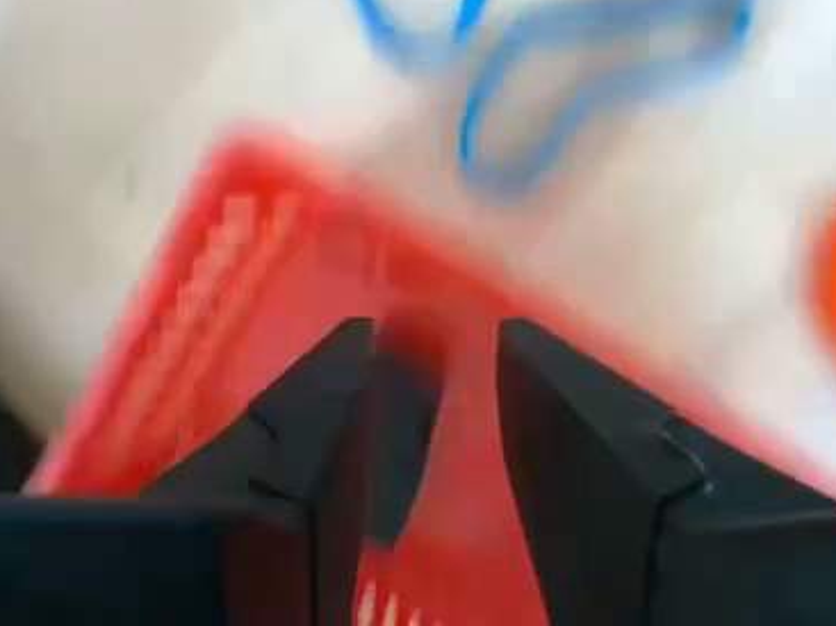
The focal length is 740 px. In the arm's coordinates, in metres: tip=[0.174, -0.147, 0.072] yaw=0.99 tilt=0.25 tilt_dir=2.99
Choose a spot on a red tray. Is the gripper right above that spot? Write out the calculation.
Red tray: at (290, 253)
Spot straight below the gripper: (438, 257)
Gap right in the picture ≈ -0.039 m
Gap up in the picture ≈ 0.001 m
Picture right, in the arm's axes = (cos(yaw), sin(yaw)) = (cos(0.99), sin(0.99)) = (0.549, 0.836)
Picture up, in the arm's axes = (-sin(yaw), cos(yaw)) = (-0.836, 0.549)
Move = gap right · picture right + gap up · picture up = -0.039 · (0.549, 0.836) + 0.001 · (-0.836, 0.549) = (-0.022, -0.032) m
Goal = tip + move = (0.174, -0.147) + (-0.022, -0.032) = (0.152, -0.179) m
Length of the move = √((-0.022)² + (-0.032)²) = 0.039 m
Lined up (within 0.02 m)? 0.039 ≥ 0.02, so no
